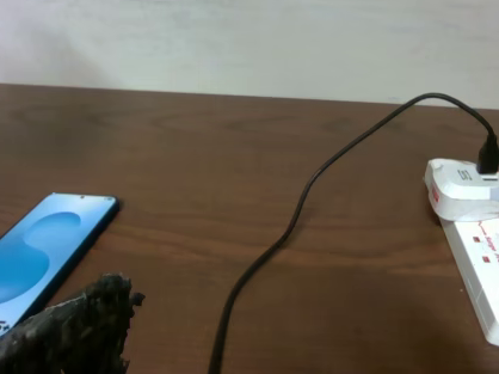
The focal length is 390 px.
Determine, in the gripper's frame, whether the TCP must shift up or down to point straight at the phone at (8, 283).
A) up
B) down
B
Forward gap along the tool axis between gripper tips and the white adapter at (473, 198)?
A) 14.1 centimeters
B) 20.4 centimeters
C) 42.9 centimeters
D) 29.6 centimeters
B
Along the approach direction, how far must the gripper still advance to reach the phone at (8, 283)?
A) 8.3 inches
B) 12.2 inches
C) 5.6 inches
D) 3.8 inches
C
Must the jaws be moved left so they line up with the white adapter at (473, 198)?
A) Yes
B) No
B
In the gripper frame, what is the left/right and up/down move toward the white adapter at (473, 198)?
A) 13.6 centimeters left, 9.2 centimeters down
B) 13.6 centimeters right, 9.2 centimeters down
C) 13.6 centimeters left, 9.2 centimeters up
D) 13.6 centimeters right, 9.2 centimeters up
B
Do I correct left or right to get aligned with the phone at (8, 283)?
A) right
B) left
B
